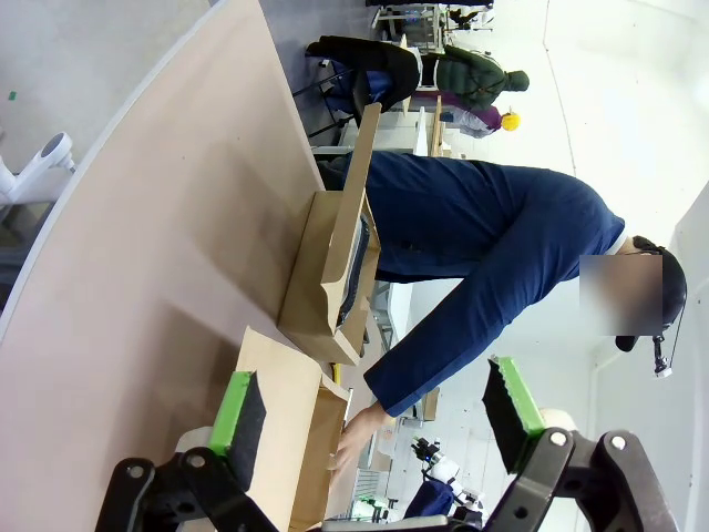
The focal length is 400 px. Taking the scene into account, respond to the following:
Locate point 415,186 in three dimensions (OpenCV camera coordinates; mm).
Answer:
(130, -179, 829)

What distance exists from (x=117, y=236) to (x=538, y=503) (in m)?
0.307

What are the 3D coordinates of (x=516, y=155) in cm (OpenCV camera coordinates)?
(143.2, -102.3, 324.8)

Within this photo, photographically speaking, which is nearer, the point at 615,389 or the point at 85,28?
the point at 85,28

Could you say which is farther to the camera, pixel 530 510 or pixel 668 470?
pixel 668 470

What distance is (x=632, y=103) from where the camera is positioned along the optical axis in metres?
2.777

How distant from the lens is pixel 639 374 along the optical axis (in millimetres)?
2707

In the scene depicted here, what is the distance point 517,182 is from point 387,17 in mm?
2968

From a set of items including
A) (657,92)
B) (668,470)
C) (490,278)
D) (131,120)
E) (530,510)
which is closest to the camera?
(530,510)

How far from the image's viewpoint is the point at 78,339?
23.6 centimetres

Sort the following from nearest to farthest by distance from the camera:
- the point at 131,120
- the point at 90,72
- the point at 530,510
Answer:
the point at 530,510, the point at 131,120, the point at 90,72

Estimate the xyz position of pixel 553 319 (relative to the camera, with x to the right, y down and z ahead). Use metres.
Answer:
(1.917, 0.461, 3.533)

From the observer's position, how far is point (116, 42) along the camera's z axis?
34.66 inches

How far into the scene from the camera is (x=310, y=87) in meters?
2.161

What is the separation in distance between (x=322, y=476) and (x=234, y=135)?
51.2 cm

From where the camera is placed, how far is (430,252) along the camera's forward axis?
877 mm

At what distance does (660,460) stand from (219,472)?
3240 mm

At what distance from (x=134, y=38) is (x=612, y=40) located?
3.911 meters

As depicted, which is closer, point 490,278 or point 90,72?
point 490,278

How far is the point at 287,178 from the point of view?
542mm

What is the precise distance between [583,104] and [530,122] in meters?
0.546

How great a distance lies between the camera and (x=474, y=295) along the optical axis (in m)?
0.676

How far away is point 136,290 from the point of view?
294 mm
